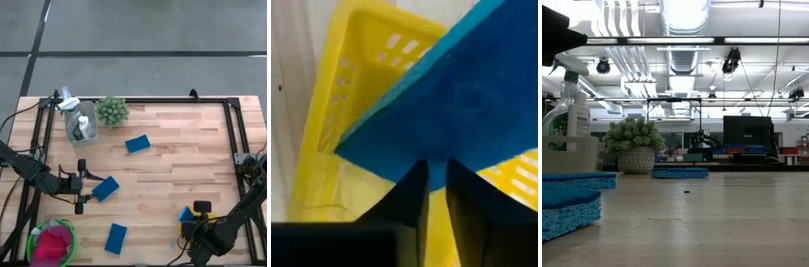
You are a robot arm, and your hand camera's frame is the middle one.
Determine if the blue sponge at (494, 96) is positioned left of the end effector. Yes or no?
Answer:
No
